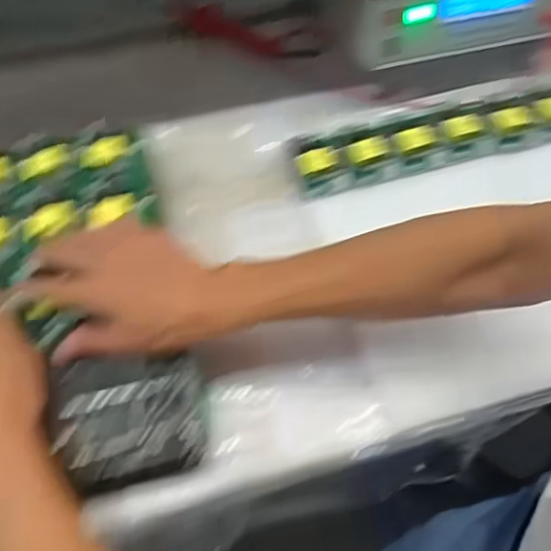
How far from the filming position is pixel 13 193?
572 millimetres

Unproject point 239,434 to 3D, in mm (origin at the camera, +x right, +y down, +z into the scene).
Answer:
(-30, 132, 481)

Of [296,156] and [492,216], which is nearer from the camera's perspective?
[492,216]

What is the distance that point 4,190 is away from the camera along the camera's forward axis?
569 millimetres

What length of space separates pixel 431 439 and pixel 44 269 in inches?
14.21

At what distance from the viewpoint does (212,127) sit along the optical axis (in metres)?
0.703

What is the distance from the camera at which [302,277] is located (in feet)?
1.486

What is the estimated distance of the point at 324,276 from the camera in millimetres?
448

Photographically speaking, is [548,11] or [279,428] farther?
[548,11]

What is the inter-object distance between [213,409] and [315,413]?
0.087 m

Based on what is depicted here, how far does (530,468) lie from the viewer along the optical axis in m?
0.679

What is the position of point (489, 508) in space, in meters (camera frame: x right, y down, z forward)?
(0.228, 0.249, 0.608)

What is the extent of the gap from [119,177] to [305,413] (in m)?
0.302

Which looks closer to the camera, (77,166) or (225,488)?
(225,488)

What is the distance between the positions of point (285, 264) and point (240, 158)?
0.875ft

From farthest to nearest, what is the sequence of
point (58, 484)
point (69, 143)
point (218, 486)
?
point (69, 143), point (218, 486), point (58, 484)

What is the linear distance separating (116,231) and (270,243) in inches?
7.35

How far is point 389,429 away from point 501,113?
383 mm

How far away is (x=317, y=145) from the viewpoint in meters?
0.643

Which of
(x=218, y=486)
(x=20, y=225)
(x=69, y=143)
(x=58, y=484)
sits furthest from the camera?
(x=69, y=143)

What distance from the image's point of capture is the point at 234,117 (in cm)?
71.4

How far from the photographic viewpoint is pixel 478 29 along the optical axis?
0.647m

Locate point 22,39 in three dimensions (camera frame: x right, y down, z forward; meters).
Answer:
(-0.374, -0.350, 0.860)
